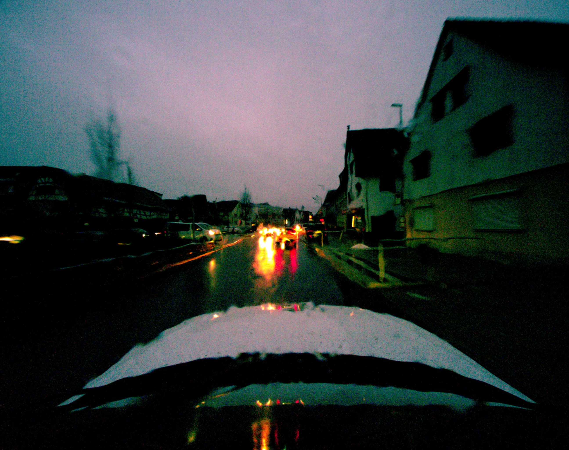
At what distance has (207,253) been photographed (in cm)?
1241

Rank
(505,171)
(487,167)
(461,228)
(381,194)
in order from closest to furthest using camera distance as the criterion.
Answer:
(505,171) → (487,167) → (461,228) → (381,194)

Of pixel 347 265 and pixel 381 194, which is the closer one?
pixel 347 265

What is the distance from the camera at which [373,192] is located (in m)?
17.8

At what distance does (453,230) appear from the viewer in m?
9.25

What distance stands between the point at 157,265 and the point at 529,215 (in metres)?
12.6

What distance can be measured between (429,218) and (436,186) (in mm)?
1589

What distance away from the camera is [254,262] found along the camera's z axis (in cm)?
904

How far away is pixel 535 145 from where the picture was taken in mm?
5993

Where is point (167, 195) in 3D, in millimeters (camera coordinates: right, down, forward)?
(-16968, -3973, 29824)

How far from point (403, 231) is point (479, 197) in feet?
15.9

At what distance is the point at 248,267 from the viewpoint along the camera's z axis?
788 centimetres

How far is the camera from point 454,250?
9.13 m

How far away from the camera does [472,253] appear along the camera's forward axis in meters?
8.22

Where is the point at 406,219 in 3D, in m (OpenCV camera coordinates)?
(7.16, -0.27, 12.92)

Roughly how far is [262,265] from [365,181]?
1354 cm

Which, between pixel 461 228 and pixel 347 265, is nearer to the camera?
pixel 347 265

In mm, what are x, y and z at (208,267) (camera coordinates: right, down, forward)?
(-3013, 1629, 8057)

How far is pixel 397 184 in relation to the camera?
17.9 m

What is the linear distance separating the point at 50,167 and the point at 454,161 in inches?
1866

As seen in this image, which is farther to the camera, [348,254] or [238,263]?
[348,254]

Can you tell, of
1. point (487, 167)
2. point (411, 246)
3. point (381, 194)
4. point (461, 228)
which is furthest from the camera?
point (381, 194)

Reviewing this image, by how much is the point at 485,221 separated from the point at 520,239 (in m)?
1.27
